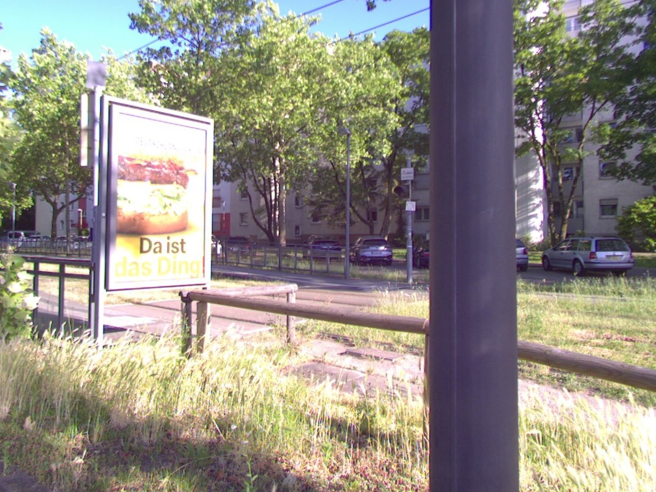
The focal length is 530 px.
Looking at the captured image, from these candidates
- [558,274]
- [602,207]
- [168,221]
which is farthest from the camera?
[602,207]

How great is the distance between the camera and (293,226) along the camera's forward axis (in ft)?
173

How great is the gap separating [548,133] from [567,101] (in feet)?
13.4

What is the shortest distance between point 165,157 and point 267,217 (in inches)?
1787

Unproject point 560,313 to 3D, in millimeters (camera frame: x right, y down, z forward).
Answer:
(3965, 1117, 9538)

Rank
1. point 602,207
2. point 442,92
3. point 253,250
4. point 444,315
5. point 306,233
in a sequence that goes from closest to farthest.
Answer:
1. point 442,92
2. point 444,315
3. point 253,250
4. point 602,207
5. point 306,233

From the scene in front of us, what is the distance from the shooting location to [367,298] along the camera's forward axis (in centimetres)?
1213

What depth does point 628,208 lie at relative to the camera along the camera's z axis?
35980 millimetres

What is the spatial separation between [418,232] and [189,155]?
139ft

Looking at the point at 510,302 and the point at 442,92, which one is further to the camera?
the point at 510,302

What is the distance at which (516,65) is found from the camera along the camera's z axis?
1938mm

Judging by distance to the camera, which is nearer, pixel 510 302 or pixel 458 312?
pixel 458 312

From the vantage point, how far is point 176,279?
5727mm

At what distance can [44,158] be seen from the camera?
35.8 metres

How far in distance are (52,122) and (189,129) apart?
83.7ft

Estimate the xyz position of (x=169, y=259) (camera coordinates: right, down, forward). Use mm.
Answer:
(-1763, 145, 5711)

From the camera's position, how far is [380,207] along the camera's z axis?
4366 cm

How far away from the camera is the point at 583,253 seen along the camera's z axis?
2066 centimetres

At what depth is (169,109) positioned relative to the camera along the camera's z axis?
5710mm

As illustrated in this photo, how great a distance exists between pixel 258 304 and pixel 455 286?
600cm

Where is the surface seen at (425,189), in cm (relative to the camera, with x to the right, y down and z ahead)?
(839, -481, 4693)

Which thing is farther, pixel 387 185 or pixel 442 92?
pixel 387 185

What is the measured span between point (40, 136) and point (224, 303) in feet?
84.1
